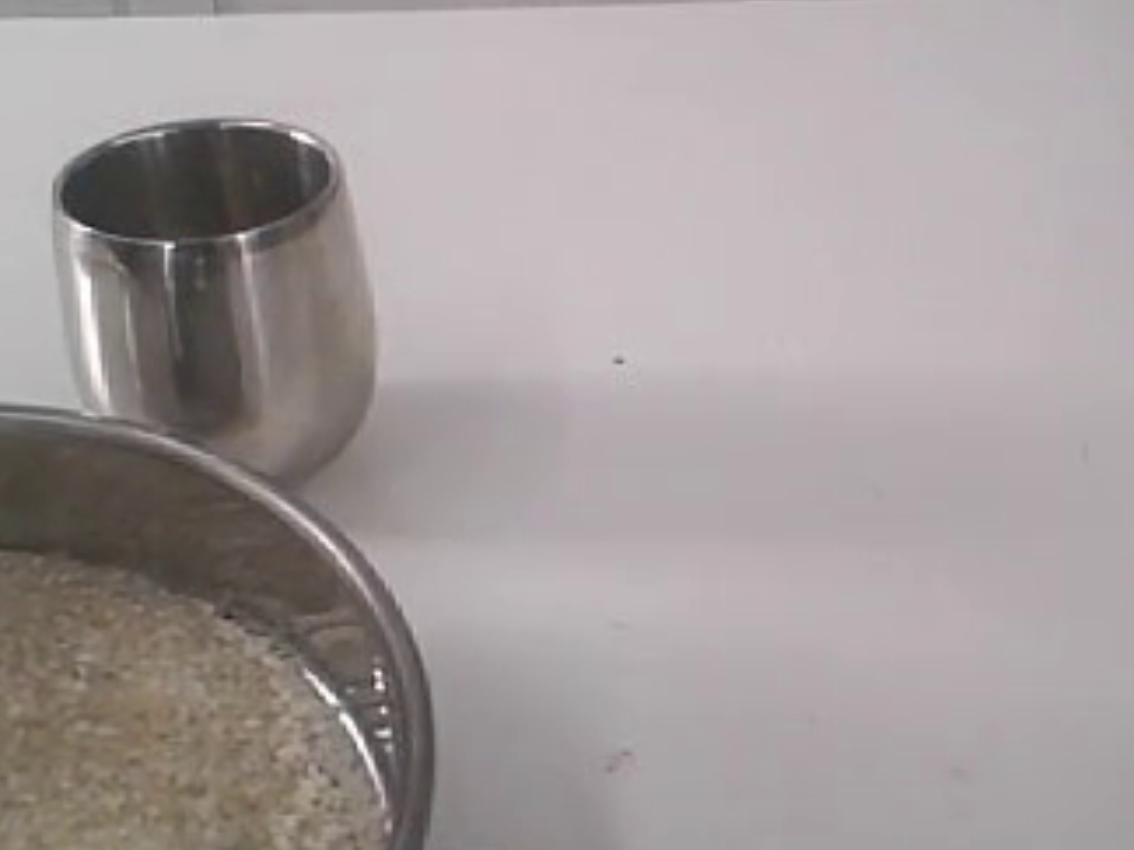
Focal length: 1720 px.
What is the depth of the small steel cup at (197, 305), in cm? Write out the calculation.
Actual span ≈ 7.1 cm
Edge pixels: (67, 325), (365, 281)
Apparent span = √((365 - 67)² + (325 - 281)²) = 301 px
Depth = focal length × actual span / apparent span = 1720 × 7.1 / 301 = 40.6 cm
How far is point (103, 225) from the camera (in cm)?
42.7
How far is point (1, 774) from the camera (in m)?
0.294
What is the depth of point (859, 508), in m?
0.425
